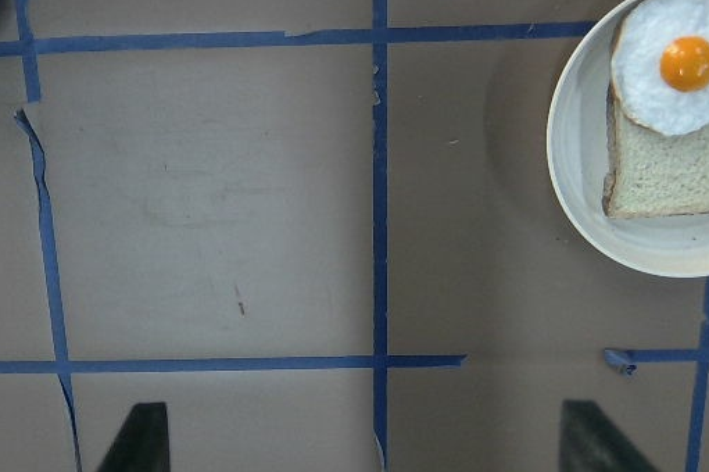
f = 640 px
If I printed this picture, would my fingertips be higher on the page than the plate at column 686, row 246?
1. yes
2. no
2
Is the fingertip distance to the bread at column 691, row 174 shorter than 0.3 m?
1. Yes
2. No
2
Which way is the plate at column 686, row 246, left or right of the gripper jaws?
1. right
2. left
1
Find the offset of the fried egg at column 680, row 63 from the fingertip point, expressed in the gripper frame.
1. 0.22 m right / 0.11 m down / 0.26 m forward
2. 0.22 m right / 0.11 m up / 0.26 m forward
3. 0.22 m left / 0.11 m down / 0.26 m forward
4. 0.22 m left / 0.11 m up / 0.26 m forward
2
